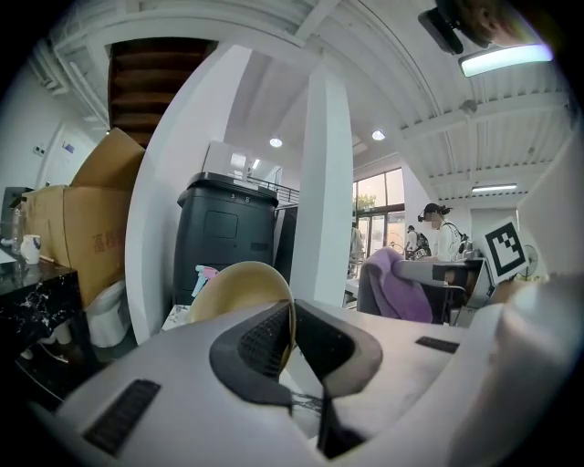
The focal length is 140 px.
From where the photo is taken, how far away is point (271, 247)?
83.2 cm

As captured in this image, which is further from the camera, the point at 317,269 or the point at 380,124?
the point at 380,124

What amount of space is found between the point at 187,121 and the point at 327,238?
40.54 inches

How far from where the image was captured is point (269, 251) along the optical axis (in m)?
0.81

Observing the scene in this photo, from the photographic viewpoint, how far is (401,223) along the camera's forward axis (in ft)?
14.95

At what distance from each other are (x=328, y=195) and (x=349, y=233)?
220 mm

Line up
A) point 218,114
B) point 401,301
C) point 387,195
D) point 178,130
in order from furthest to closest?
point 387,195, point 218,114, point 178,130, point 401,301

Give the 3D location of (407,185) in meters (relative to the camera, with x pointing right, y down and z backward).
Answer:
(4.404, -1.829, -4.153)

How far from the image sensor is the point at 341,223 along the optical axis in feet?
2.12

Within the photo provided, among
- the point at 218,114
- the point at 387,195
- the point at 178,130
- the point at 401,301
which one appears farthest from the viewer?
the point at 387,195

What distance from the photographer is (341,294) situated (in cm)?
66.0

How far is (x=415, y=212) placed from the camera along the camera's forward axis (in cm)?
391.0

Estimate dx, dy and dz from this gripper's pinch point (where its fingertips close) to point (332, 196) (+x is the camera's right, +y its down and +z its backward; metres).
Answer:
(0.187, -0.228, -0.506)

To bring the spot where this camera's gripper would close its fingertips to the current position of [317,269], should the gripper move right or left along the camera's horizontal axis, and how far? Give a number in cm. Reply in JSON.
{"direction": "right", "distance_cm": 10.6}

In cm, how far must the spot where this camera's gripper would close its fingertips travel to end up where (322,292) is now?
54.7

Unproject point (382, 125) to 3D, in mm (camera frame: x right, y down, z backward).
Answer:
(1201, -1419, -1328)

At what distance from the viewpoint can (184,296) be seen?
53.2 cm

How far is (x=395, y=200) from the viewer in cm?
472.0

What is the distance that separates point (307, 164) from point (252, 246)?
0.56 metres

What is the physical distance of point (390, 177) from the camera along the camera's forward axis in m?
4.88

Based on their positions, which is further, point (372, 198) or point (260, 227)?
point (372, 198)

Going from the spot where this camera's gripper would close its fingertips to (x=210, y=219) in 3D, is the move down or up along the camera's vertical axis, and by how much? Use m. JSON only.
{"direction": "up", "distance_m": 0.122}

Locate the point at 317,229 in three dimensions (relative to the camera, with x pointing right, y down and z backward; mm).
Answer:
(119, -21, -615)

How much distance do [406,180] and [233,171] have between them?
5.90m

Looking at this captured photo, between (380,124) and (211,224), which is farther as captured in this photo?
(380,124)

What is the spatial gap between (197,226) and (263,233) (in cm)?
34.2

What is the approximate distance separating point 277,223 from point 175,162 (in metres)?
0.84
